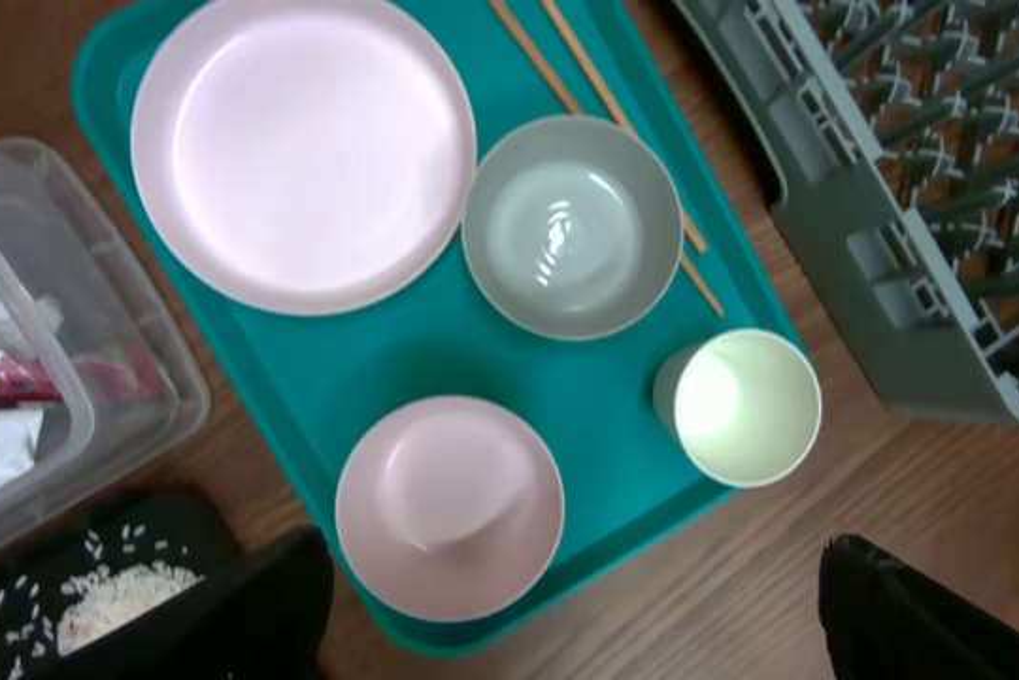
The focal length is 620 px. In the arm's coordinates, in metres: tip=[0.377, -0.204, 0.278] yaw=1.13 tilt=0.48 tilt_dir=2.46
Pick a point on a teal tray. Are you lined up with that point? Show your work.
Teal tray: pixel (104, 114)
Going straight down, the gripper lands at: (522, 399)
Error right in the image: about -0.237 m
Error up in the image: about 0.162 m
Image right, in the arm's axes = (cos(yaw), sin(yaw)) = (cos(1.13), sin(1.13)) = (0.427, 0.904)
Image up, in the arm's axes = (-sin(yaw), cos(yaw)) = (-0.904, 0.427)
Move = error right * image right + error up * image up = -0.237 * (0.427, 0.904) + 0.162 * (-0.904, 0.427) = (-0.248, -0.145) m
Goal = tip + move = (0.377, -0.204) + (-0.248, -0.145) = (0.129, -0.349) m
Length of the move = sqrt((-0.248)^2 + (-0.145)^2) = 0.287 m
Lined up (within 0.02 m)? 0.287 >= 0.02, so no
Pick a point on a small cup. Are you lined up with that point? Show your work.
Small cup: pixel (740, 408)
Going straight down, the gripper lands at: (522, 399)
Error right in the image: about 0.124 m
Error up in the image: about -0.002 m
Image right, in the arm's axes = (cos(yaw), sin(yaw)) = (cos(1.13), sin(1.13)) = (0.427, 0.904)
Image up, in the arm's axes = (-sin(yaw), cos(yaw)) = (-0.904, 0.427)
Move = error right * image right + error up * image up = 0.124 * (0.427, 0.904) + (-0.002) * (-0.904, 0.427) = (0.055, 0.111) m
Goal = tip + move = (0.377, -0.204) + (0.055, 0.111) = (0.432, -0.093) m
Length of the move = sqrt(0.055^2 + 0.111^2) = 0.124 m
Lined up (within 0.02 m)? 0.124 >= 0.02, so no
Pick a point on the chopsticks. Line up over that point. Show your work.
Chopsticks: pixel (606, 95)
Going straight down, the gripper lands at: (522, 399)
Error right in the image: about 0.049 m
Error up in the image: about 0.186 m
Image right, in the arm's axes = (cos(yaw), sin(yaw)) = (cos(1.13), sin(1.13)) = (0.427, 0.904)
Image up, in the arm's axes = (-sin(yaw), cos(yaw)) = (-0.904, 0.427)
Move = error right * image right + error up * image up = 0.049 * (0.427, 0.904) + 0.186 * (-0.904, 0.427) = (-0.147, 0.124) m
Goal = tip + move = (0.377, -0.204) + (-0.147, 0.124) = (0.230, -0.080) m
Length of the move = sqrt((-0.147)^2 + 0.124^2) = 0.192 m
Already lined up (within 0.02 m)? 0.192 >= 0.02, so no
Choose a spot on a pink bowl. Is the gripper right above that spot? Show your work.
Pink bowl: pixel (451, 509)
Going straight down, the gripper lands at: (522, 399)
Error right in the image: about -0.041 m
Error up in the image: about -0.063 m
Image right, in the arm's axes = (cos(yaw), sin(yaw)) = (cos(1.13), sin(1.13)) = (0.427, 0.904)
Image up, in the arm's axes = (-sin(yaw), cos(yaw)) = (-0.904, 0.427)
Move = error right * image right + error up * image up = -0.041 * (0.427, 0.904) + (-0.063) * (-0.904, 0.427) = (0.039, -0.064) m
Goal = tip + move = (0.377, -0.204) + (0.039, -0.064) = (0.416, -0.268) m
Length of the move = sqrt(0.039^2 + (-0.064)^2) = 0.075 m
Lined up (within 0.02 m)? 0.075 >= 0.02, so no
